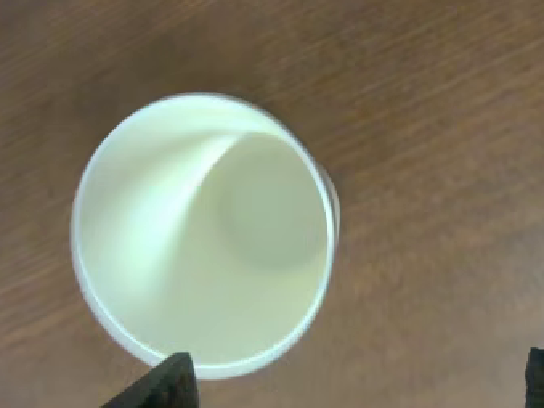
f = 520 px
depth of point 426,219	21.5 cm.
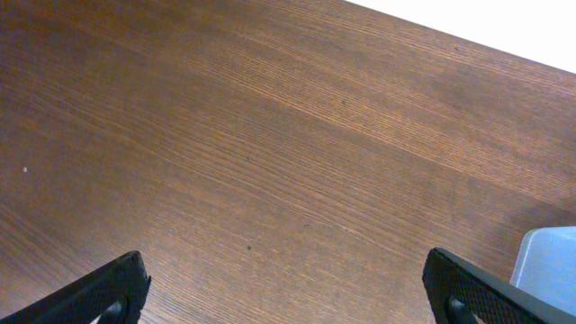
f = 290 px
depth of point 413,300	28.7 cm.
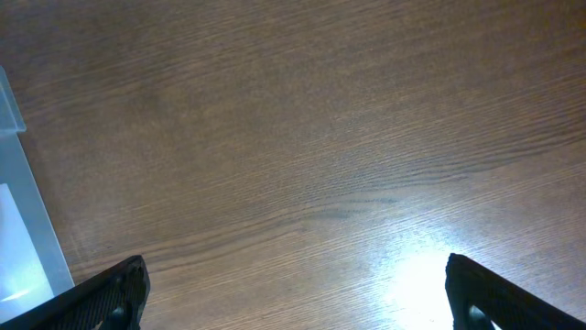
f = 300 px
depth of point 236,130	28.3 cm.
